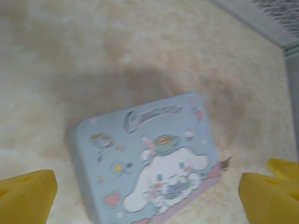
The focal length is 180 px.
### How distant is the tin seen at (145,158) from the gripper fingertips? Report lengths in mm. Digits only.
101

